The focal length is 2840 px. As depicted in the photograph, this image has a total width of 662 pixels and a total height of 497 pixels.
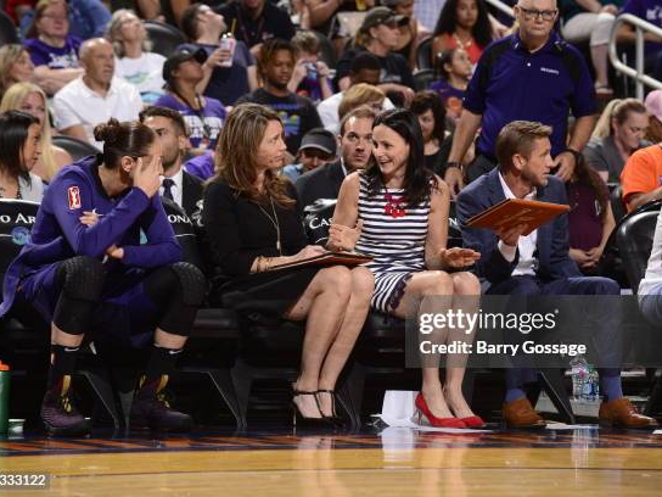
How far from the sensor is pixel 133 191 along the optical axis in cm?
1217

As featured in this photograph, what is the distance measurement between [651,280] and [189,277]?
2.46 m

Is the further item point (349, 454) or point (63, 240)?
point (63, 240)

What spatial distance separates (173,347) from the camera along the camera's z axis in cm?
1233

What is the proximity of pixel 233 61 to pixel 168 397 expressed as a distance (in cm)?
863

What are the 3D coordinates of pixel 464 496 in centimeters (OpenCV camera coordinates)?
(38, 71, 819)

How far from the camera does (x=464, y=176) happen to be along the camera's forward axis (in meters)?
16.6

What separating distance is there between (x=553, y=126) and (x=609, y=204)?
1159 millimetres

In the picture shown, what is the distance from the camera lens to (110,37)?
21536mm

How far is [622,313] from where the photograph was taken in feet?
45.4

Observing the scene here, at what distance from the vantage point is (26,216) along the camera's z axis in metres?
13.5

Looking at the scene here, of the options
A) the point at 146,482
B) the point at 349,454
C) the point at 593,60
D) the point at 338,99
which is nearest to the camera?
the point at 146,482

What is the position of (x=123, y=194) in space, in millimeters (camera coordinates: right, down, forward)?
(-927, -242, 12706)

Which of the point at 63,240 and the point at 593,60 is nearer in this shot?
the point at 63,240

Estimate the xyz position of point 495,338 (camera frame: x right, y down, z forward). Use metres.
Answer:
(0.78, 0.42, 13.41)

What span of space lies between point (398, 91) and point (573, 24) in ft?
16.7

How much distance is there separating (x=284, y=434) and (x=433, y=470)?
2.72 metres

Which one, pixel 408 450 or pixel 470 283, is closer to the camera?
pixel 408 450

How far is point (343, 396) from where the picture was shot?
1350cm

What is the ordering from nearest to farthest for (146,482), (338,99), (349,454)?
(146,482)
(349,454)
(338,99)

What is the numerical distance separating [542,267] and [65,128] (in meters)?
5.71

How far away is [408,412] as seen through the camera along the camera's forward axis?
13.5m

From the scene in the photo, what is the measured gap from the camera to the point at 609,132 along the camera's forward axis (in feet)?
64.8
